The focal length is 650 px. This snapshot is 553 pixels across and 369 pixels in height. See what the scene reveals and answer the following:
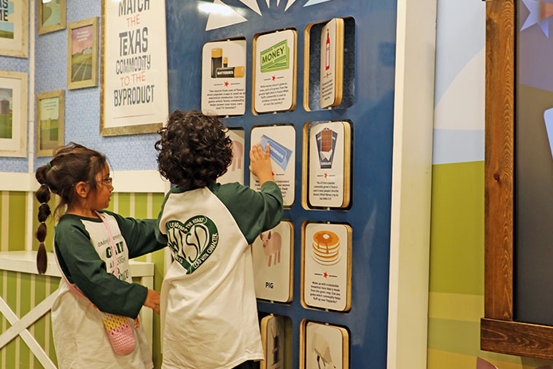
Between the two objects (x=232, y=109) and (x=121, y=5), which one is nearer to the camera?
(x=232, y=109)

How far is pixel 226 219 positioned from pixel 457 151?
72cm

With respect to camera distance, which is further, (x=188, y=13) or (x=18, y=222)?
(x=18, y=222)

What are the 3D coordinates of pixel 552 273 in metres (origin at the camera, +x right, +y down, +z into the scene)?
(0.67, 0.22, 1.56)

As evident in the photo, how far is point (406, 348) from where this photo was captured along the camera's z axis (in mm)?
1867

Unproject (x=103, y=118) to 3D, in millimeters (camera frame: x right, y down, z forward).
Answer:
(-845, -325, 3193)

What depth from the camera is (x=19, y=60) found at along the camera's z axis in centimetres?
363

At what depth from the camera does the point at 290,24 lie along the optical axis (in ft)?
6.71

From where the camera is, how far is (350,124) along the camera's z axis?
1915 millimetres

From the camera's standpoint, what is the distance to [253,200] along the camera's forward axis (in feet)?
6.33

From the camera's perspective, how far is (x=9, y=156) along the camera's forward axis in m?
3.60

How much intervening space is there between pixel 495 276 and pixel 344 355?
0.54 metres

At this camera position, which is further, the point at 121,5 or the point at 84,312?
the point at 121,5

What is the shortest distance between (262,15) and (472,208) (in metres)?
0.91

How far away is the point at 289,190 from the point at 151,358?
1.01m

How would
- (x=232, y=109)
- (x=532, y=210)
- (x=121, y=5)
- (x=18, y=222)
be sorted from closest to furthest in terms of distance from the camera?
(x=532, y=210), (x=232, y=109), (x=121, y=5), (x=18, y=222)

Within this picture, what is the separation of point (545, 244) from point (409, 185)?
1.37ft

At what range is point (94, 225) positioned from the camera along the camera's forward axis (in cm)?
228

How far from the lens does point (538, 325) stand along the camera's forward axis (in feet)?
5.11

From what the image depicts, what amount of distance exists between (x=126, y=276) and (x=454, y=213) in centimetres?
120

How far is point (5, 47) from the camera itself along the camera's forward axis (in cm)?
359

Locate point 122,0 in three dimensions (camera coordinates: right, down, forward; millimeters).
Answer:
(-733, -876, 3089)

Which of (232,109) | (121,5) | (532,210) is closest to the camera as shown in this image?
(532,210)
